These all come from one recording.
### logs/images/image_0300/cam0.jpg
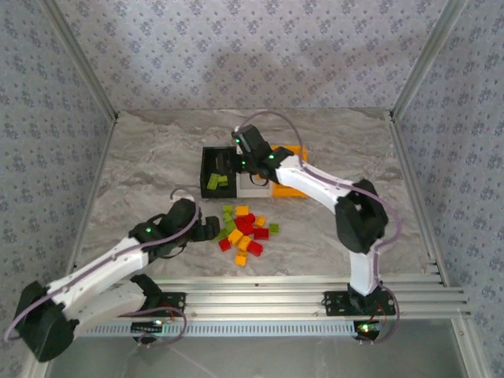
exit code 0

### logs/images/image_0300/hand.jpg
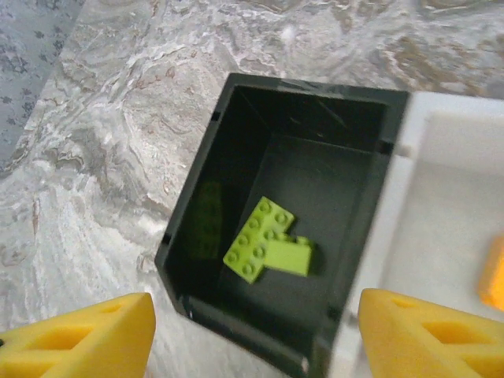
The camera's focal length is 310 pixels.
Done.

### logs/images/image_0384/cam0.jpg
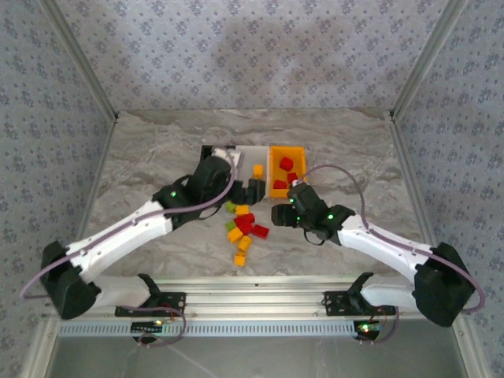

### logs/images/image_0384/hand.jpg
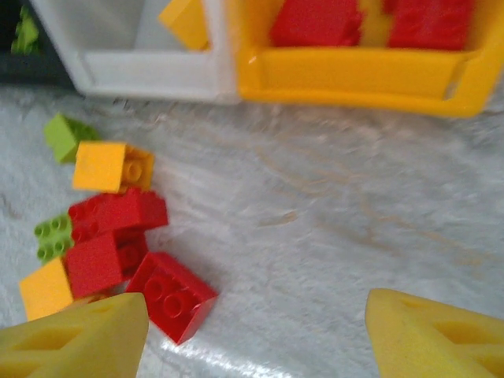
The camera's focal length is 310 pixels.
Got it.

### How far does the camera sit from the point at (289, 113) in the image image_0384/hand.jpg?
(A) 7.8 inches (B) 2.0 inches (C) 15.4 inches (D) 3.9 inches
(A) 7.8 inches

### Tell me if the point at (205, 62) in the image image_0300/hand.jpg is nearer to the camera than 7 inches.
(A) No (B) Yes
(A) No

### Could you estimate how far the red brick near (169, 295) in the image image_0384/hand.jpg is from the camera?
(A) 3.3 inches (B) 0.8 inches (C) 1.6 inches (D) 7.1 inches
(D) 7.1 inches

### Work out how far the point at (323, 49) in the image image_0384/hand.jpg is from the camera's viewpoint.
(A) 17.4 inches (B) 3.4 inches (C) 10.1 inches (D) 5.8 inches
(D) 5.8 inches

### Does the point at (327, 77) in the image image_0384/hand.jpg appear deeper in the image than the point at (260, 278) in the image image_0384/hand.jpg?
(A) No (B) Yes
(A) No

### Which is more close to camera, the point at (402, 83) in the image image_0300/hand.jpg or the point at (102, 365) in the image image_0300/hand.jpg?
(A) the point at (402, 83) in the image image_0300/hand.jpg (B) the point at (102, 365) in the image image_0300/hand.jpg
(B) the point at (102, 365) in the image image_0300/hand.jpg

